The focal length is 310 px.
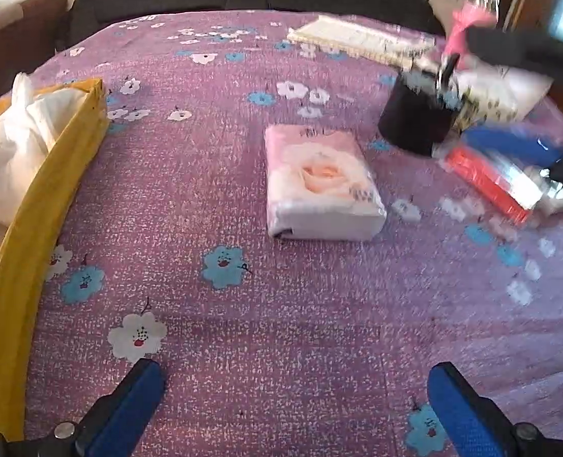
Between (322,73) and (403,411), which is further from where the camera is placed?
(322,73)

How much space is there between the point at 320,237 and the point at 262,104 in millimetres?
150

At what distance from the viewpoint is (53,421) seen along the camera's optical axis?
0.275 feet

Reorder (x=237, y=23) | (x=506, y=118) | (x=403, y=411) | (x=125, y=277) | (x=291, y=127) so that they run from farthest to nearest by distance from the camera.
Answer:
(x=237, y=23), (x=506, y=118), (x=291, y=127), (x=125, y=277), (x=403, y=411)

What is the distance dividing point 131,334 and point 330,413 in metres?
0.087

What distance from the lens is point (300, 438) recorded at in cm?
9.5

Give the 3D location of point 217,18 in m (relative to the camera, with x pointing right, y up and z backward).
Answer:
(-0.126, 0.413, -0.497)

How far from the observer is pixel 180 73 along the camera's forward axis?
0.947 ft

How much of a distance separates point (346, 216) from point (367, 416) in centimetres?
8.9

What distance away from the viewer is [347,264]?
150 millimetres

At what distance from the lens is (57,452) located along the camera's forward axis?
4.5cm

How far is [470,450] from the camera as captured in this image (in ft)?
0.198

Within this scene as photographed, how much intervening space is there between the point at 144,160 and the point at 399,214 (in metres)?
0.166

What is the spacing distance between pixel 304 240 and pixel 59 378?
0.135 meters

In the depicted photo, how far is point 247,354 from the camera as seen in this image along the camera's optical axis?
11.6cm

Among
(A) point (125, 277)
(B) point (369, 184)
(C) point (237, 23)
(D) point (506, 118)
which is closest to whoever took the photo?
(A) point (125, 277)

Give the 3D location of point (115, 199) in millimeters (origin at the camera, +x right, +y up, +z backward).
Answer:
(-97, 20, -166)

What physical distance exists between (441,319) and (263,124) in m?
0.180

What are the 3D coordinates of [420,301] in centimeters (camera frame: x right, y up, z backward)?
(6.8, -3.5, -13.9)

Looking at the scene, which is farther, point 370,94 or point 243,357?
point 370,94

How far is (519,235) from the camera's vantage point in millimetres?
185

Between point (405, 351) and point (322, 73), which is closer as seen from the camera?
point (405, 351)

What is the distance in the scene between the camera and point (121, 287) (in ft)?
0.425
